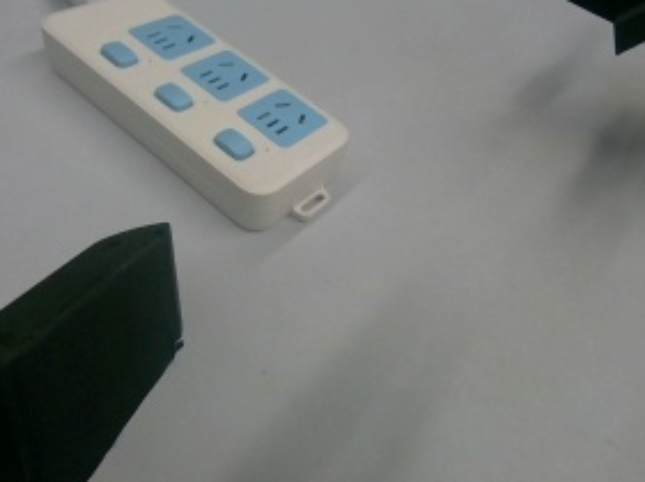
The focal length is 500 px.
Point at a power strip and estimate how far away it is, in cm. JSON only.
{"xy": [232, 129], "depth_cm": 23.7}
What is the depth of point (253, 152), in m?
0.234
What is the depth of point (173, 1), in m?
0.347
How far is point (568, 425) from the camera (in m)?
0.215
